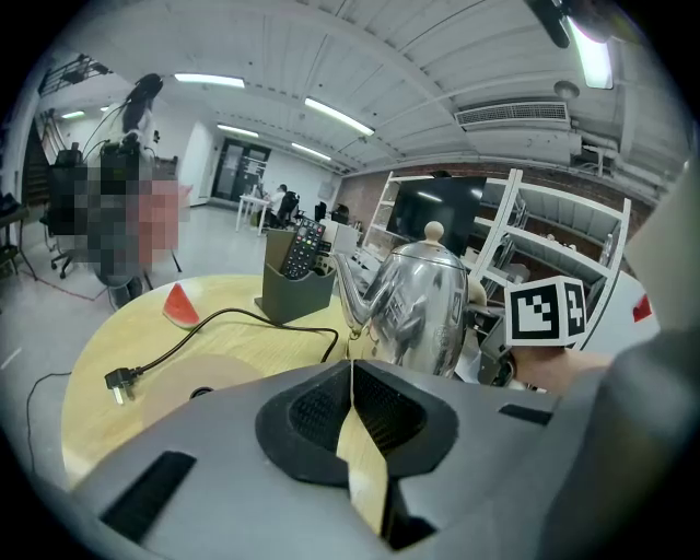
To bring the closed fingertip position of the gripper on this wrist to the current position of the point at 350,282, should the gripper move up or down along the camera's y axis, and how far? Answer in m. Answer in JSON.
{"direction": "up", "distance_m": 0.049}

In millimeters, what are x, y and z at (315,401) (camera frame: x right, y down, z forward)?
(-18, 62, 71)

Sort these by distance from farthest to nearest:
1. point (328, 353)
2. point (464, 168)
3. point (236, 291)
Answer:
1. point (464, 168)
2. point (236, 291)
3. point (328, 353)

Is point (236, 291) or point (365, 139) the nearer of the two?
point (236, 291)

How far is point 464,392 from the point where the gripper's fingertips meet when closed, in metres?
0.07

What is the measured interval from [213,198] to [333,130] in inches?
171.54

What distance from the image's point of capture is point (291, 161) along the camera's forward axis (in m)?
4.54

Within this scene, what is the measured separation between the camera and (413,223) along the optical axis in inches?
67.75

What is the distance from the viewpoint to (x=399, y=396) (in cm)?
6.8

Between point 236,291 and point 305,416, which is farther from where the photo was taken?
point 236,291

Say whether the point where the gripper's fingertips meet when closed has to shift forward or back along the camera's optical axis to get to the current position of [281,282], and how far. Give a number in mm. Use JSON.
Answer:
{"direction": "forward", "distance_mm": 166}

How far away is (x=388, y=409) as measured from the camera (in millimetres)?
73

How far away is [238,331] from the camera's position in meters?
0.24

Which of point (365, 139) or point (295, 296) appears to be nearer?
point (295, 296)

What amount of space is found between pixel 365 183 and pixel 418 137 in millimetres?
2313

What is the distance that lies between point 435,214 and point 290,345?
1672mm

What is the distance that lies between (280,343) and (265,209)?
361.8 cm

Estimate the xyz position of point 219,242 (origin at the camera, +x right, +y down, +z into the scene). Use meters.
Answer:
(-2.127, -0.599, 2.233)

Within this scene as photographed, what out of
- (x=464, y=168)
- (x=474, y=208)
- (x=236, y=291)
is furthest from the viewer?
(x=464, y=168)

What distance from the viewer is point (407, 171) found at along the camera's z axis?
124.02 inches

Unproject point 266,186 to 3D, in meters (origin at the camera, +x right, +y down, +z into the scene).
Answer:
(-2.746, -3.027, 4.632)

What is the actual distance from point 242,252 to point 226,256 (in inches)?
12.87

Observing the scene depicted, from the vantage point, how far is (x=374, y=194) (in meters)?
4.06

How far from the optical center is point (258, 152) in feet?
13.73

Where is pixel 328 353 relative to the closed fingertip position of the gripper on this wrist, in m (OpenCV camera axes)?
(-0.041, 0.059, 0.125)

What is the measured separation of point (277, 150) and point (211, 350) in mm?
6320

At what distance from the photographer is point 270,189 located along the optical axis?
15.407ft
